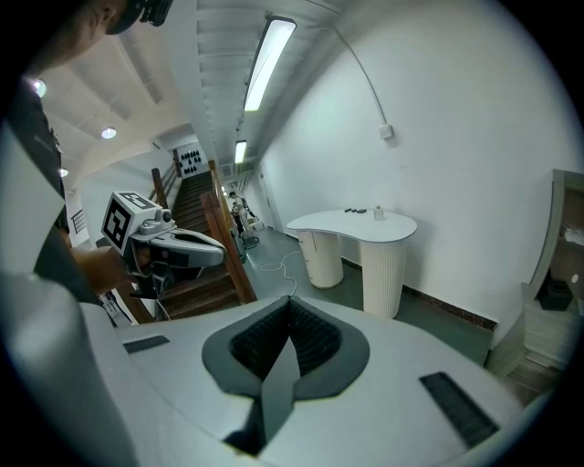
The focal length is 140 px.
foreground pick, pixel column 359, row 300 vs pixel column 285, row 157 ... pixel column 359, row 300
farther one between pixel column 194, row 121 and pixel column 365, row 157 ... pixel column 194, row 121
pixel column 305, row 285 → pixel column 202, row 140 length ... 2.76 metres
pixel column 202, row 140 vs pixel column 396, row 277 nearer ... pixel column 396, row 277
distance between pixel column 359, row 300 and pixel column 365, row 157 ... 1.30 metres
